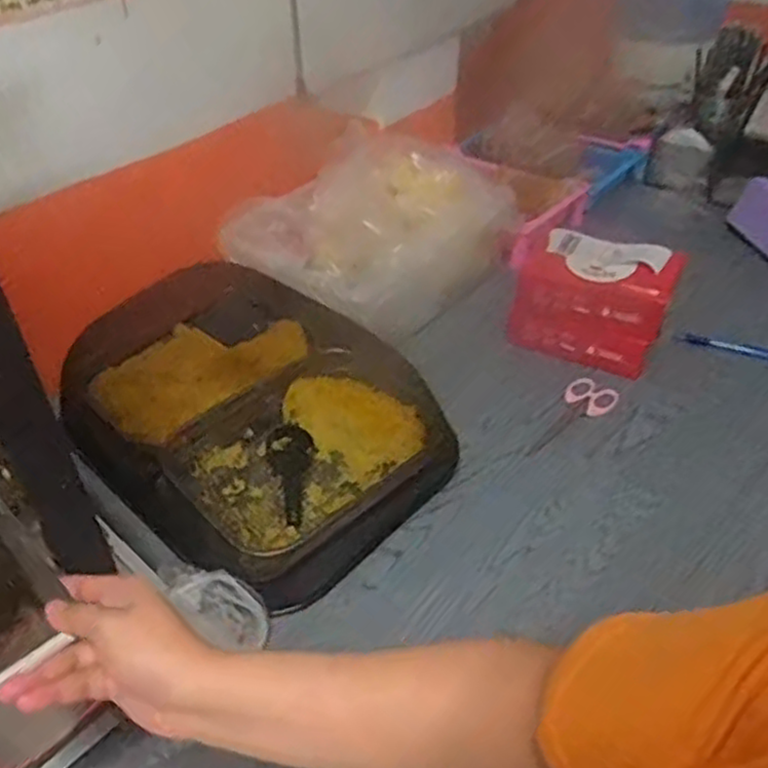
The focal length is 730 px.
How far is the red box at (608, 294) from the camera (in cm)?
95.7
